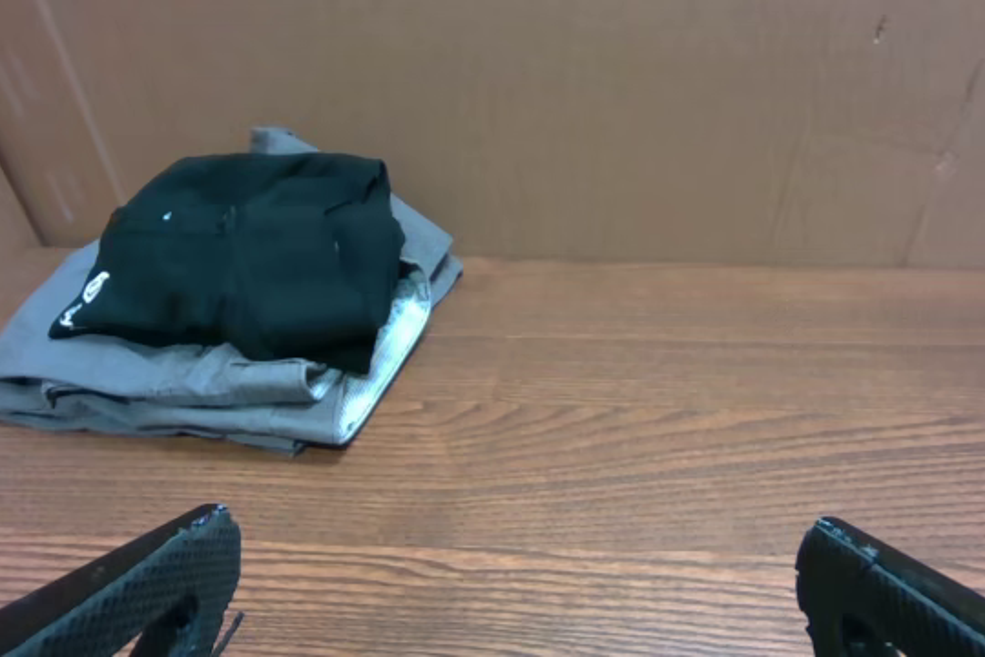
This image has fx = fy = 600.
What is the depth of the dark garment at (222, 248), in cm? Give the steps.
Physical size ~ 20.1 cm
Edges: (105, 235), (398, 269)
Size in the image = sqrt((398 - 105)**2 + (269 - 235)**2) = 295 px
Distance from the camera = focal length * physical size / size in the image = 600 * 20.1 / 295 = 40.9 cm
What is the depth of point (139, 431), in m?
0.365
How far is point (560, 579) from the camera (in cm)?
28.4
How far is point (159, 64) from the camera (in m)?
0.527
